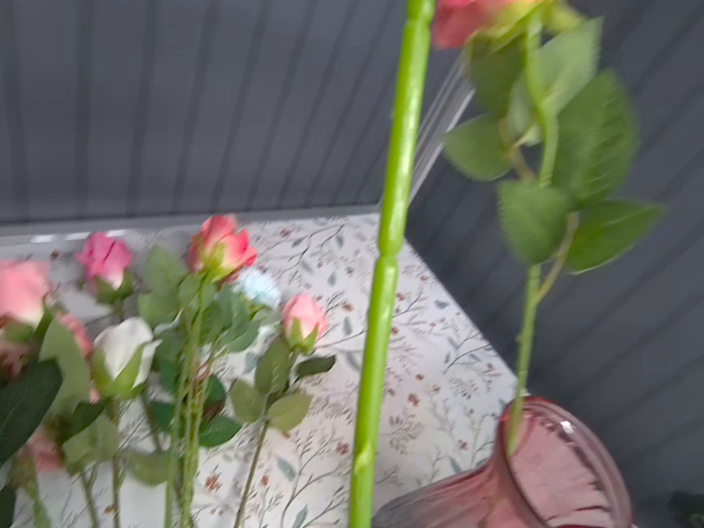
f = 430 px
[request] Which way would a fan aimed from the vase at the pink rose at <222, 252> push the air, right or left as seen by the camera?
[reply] Left.
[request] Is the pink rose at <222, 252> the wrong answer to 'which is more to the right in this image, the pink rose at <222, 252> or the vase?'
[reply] Yes.
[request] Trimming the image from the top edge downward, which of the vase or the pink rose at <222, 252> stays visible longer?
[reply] The vase.
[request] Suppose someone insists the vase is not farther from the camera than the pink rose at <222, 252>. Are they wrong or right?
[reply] Right.
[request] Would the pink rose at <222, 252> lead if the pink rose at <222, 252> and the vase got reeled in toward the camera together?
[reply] No.
